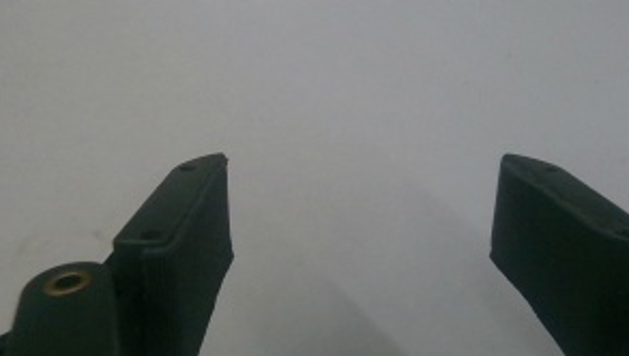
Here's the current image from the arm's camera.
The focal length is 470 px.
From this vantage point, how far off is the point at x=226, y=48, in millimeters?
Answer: The distance between the lens and the point at x=226, y=48 is 217 millimeters.
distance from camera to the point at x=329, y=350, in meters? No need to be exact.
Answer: Looking through the camera, the point at x=329, y=350 is about 0.13 meters away.
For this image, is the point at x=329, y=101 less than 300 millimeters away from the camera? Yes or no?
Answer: Yes
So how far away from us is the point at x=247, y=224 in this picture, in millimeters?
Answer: The point at x=247, y=224 has a depth from the camera of 157 millimeters.
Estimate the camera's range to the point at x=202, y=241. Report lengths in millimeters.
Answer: Measured from the camera, the point at x=202, y=241 is 80 millimeters away.
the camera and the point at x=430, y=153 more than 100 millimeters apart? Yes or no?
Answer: Yes
